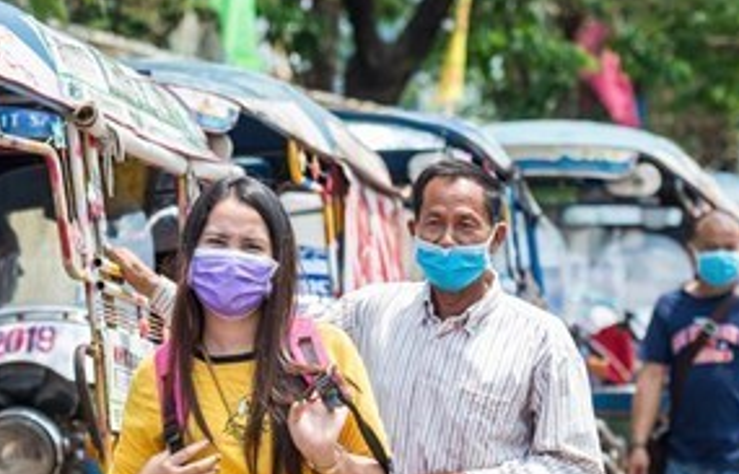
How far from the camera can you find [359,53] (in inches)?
717

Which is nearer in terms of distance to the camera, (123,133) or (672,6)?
(123,133)

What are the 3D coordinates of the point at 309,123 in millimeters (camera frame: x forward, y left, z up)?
(9584, 206, 394)

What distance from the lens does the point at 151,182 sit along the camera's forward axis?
8.61m

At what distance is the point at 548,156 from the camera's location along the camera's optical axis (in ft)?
49.4

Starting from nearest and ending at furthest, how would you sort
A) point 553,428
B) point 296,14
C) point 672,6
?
point 553,428, point 296,14, point 672,6

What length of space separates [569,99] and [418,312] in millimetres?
20988

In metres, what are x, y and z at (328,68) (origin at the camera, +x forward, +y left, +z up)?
(20.59, 0.31, 1.25)

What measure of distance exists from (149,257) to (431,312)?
88.4 inches

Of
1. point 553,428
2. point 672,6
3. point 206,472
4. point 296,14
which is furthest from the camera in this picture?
point 672,6

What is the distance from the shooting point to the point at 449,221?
609 cm

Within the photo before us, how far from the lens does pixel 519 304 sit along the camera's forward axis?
624 centimetres

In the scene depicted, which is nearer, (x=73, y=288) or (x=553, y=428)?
(x=553, y=428)

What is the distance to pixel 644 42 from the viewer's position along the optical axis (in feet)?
80.7

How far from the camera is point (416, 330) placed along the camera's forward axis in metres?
6.18

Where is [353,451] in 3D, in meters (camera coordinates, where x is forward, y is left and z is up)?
(5.26, 0.03, -0.41)

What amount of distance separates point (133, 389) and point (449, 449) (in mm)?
1006

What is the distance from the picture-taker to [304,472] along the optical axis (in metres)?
5.18

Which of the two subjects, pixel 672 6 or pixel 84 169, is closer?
pixel 84 169

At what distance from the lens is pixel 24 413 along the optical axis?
802cm

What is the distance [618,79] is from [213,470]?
73.0 ft

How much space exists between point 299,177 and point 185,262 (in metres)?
4.10

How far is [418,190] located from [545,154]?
8825 millimetres
